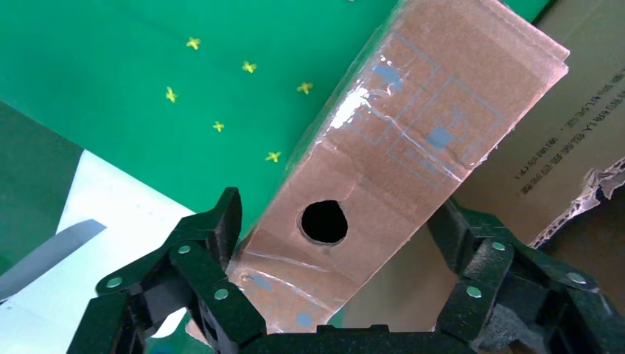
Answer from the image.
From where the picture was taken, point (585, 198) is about 15.6 cm away.
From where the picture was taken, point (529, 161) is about 20.0 cm away.
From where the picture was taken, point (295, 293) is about 13.2 cm away.
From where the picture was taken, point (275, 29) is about 32.1 cm away.
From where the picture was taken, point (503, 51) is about 9.4 cm away.
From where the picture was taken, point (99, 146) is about 41.0 cm away.
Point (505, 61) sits 9.4 cm from the camera.
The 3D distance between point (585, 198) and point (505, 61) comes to 10.8 cm.
